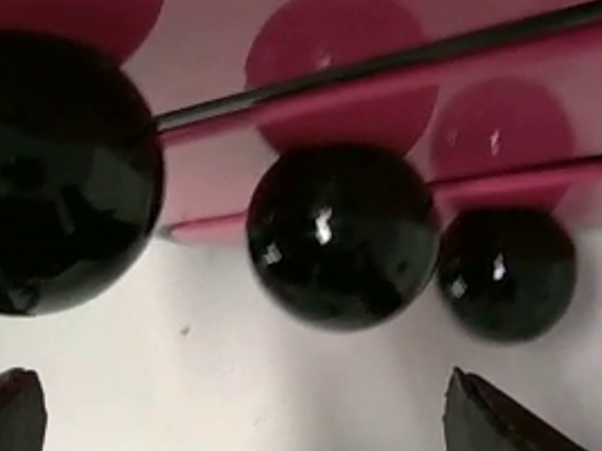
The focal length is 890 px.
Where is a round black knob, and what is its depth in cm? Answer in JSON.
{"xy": [16, 190], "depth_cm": 8.4}
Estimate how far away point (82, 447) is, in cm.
32.4
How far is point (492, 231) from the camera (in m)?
0.174
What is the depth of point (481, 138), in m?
0.127
